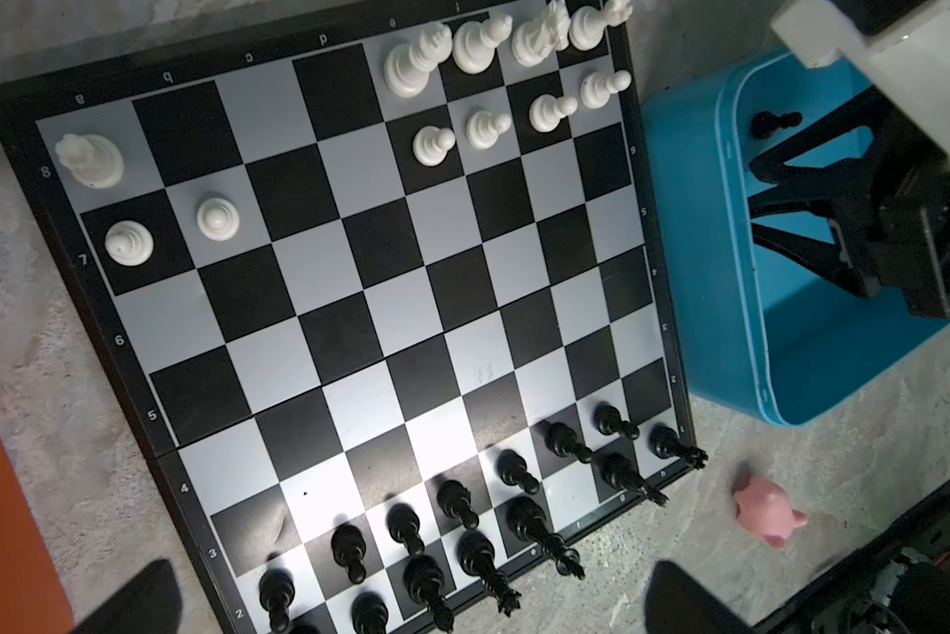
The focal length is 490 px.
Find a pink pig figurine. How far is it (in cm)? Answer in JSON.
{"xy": [770, 519], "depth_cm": 32.5}
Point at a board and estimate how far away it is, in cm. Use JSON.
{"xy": [418, 311], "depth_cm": 23.2}
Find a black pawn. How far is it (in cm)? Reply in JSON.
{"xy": [476, 549], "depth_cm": 24.9}
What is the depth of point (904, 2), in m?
0.173
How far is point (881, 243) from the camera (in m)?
0.207
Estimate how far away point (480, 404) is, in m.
0.249
